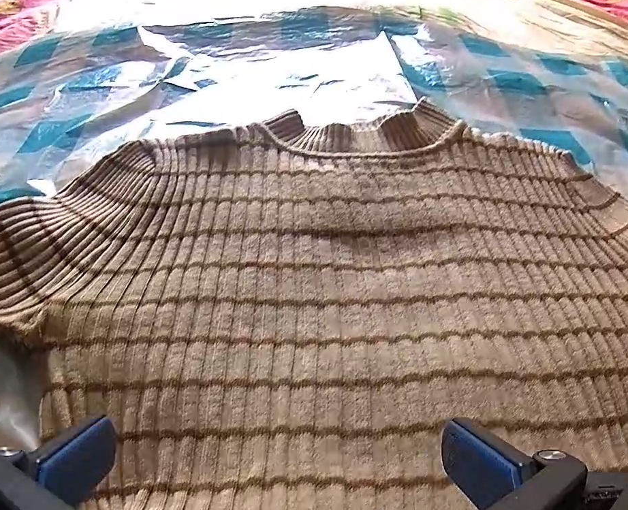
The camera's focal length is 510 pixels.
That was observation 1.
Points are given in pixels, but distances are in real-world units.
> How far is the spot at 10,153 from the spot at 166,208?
17.6 cm
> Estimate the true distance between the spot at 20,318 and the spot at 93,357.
4.8 cm
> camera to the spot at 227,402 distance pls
22.6 cm
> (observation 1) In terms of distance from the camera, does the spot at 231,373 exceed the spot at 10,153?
no
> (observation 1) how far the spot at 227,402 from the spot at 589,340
19.6 cm
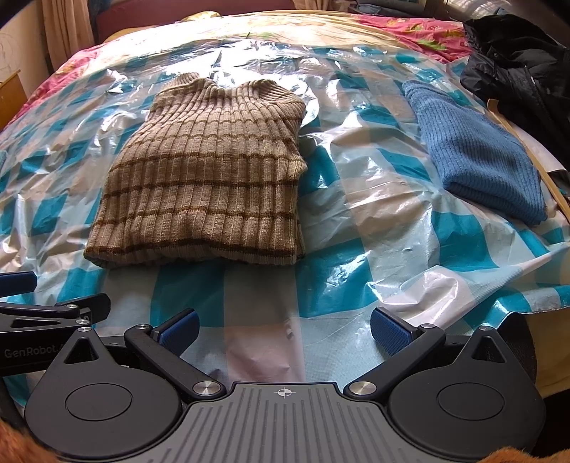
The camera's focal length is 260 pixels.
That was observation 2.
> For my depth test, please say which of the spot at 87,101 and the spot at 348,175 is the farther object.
the spot at 87,101
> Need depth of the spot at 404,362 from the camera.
6.5 cm
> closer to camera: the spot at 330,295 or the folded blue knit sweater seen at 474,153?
the spot at 330,295
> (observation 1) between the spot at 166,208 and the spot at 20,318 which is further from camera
the spot at 166,208
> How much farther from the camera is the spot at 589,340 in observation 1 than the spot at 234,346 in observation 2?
8.2 cm
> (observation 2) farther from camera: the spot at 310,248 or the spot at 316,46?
the spot at 316,46
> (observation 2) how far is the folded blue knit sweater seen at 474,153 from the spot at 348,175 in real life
16.9 cm
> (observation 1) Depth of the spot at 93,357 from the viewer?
23.7 cm
